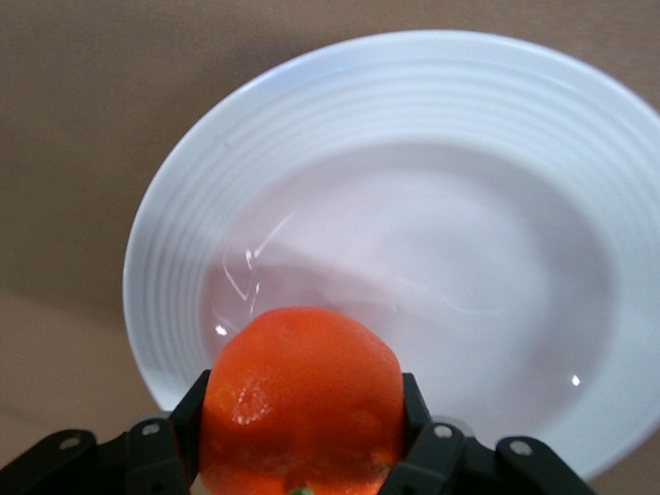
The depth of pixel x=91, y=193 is 17 cm.
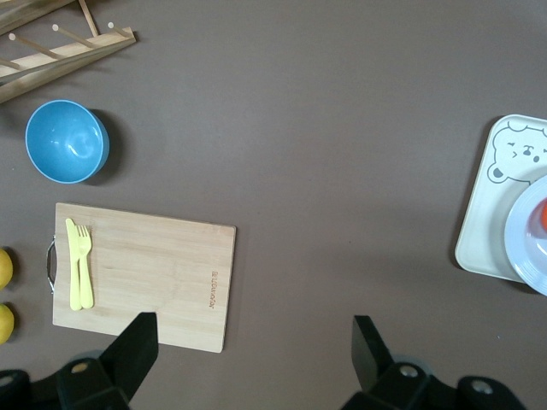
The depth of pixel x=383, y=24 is 53 cm.
